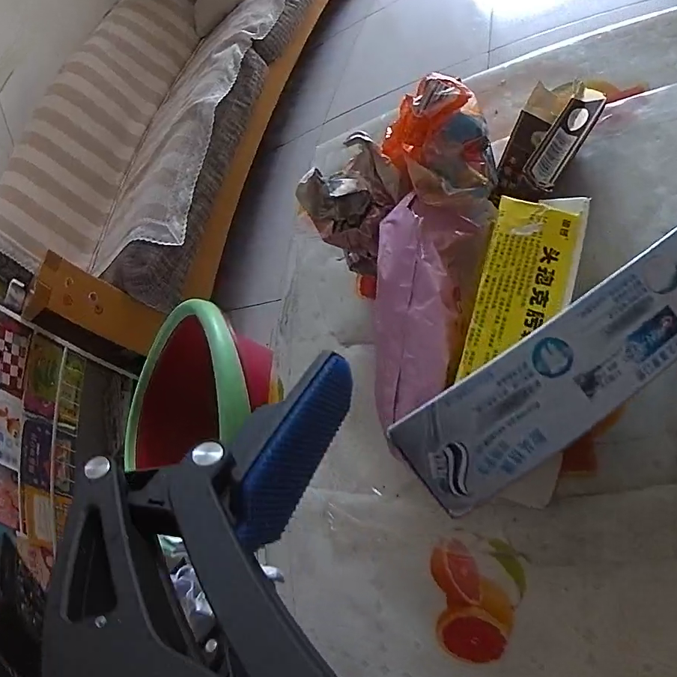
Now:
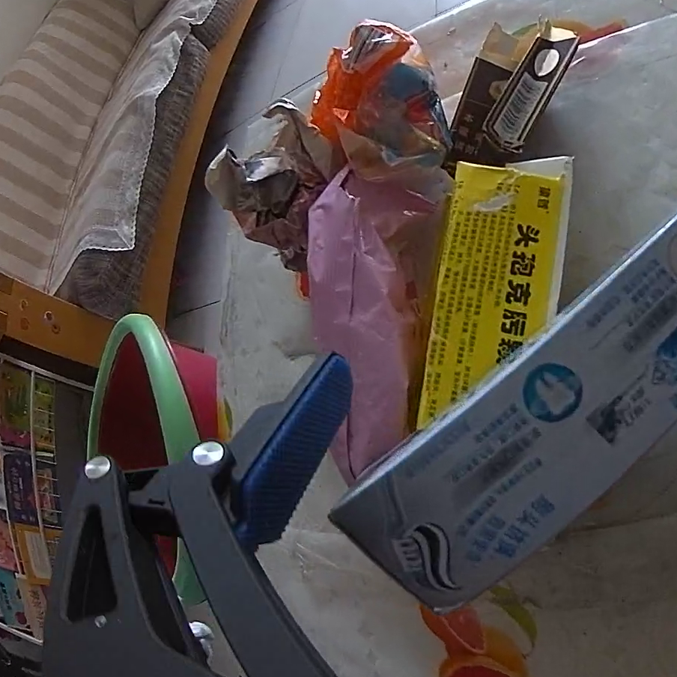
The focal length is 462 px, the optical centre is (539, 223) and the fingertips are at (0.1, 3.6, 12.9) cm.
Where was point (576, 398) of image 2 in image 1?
[568, 363]
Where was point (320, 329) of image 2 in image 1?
[382, 316]
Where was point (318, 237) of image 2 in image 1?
[387, 245]
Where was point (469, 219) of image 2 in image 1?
[507, 239]
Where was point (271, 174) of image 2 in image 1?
[350, 192]
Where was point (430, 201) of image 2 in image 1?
[476, 225]
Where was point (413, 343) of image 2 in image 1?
[455, 333]
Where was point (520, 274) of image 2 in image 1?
[542, 284]
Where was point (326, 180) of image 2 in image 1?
[394, 201]
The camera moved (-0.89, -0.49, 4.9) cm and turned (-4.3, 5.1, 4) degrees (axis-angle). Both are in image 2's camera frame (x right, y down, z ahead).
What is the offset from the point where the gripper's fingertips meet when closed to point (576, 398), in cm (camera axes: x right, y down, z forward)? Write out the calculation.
Match in image 1: (568, 363)
Lens distortion: small
Without the rotation = (568, 363) rotated by (4.3, -5.1, -4) degrees = (535, 325)
Parallax in y = 325 - 398 = -73 px
Pixels from centre = 325 - 223 = 102 px
Depth = (focal length × move down - pixels from centre × move ahead) / parallax = (462 × (-0.49) - 102 × 4.9) / (-73) = (-226.38 - 499.8) / (-73) = -726.18 / (-73) = 9.9 cm
Right of the camera ≈ 0.8 cm
Down from the camera ≈ 4.0 cm
From the fingertips = (right, down, depth) - fingertips = (0.8, 4.0, 9.9) - (0.1, 3.6, 12.9) = (0.7, 0.4, -3.0) cm
If I closed now, would that point be between the fingertips? maybe
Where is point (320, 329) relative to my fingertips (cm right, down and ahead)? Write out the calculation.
Match in image 1: (382, 316)
Lens distortion: too large to triangulate
Depth ≈ 15.0 cm
Right of the camera ≈ -7.9 cm
Down from the camera ≈ 3.8 cm
From the fingertips = (right, down, depth) - fingertips = (-7.9, 3.8, 15.0) - (0.1, 3.6, 12.9) = (-8.0, 0.2, 2.1) cm
If I closed now, would that point be between the fingertips? no
